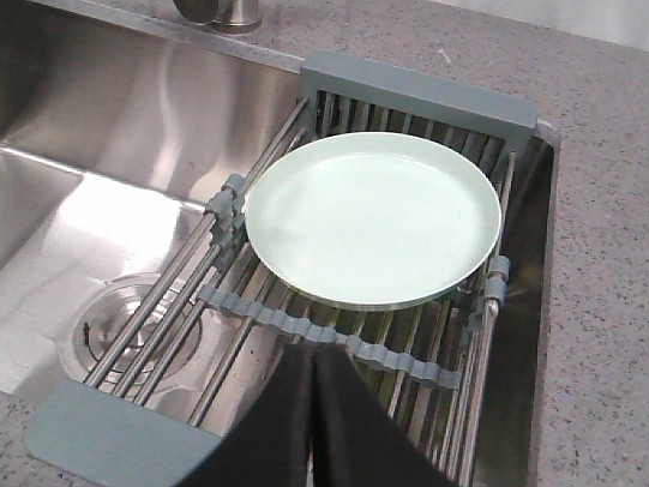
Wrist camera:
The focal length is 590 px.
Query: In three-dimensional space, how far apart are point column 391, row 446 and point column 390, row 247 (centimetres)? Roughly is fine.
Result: Approx. 33 centimeters
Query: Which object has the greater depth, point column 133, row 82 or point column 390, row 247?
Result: Point column 133, row 82
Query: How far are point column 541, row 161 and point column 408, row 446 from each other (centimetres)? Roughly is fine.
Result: Approx. 40 centimeters
